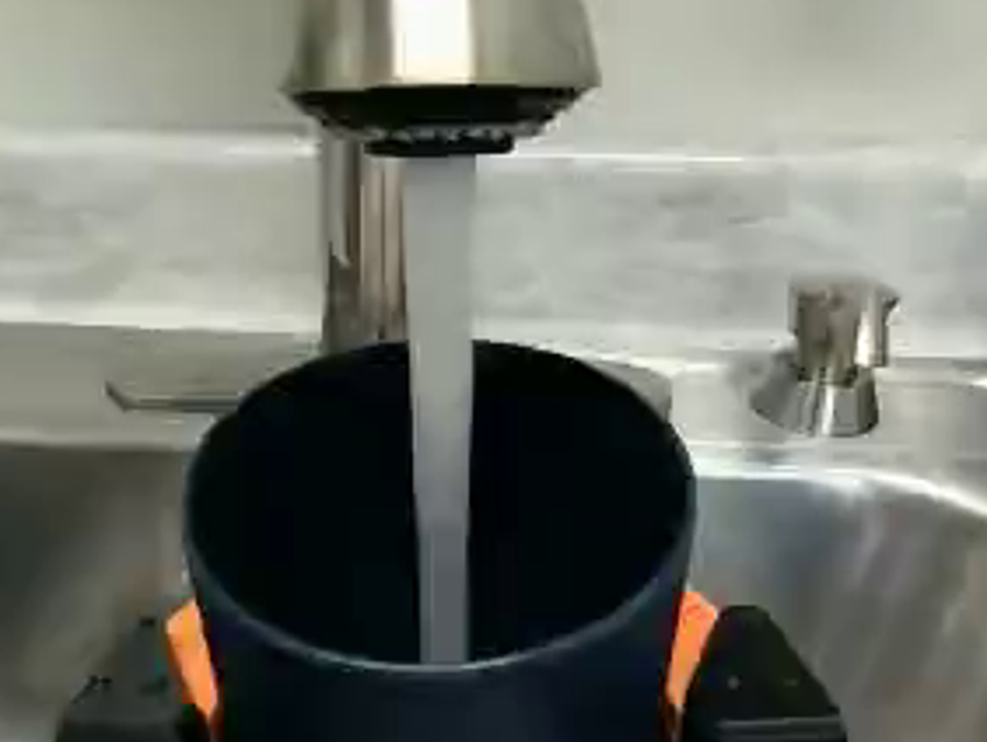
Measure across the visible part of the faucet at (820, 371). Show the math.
Real size ≈ 6.5 cm
Opposite edges: (810, 431), (838, 276)
Size in pixels = √((838 - 810)² + (431 - 276)²) = 158 px
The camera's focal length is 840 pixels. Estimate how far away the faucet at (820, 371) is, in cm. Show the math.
Distance from the camera = focal length × real size / size in pixels = 840 × 6.5 / 158 = 34.6 cm
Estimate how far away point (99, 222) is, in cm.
44.4
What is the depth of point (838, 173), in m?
0.398
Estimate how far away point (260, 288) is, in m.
0.450
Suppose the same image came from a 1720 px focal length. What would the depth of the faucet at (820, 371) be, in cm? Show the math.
Distance from the camera = focal length × real size / size in pixels = 1720 × 6.5 / 158 = 70.8 cm
